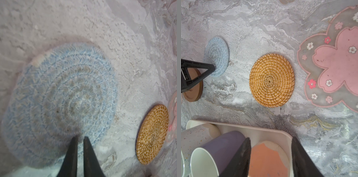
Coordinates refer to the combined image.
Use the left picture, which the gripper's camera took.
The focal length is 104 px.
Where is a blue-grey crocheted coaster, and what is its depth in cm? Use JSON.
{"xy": [62, 94], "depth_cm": 8.5}
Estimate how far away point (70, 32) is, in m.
0.09
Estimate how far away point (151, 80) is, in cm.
16.9
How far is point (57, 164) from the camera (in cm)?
9.7
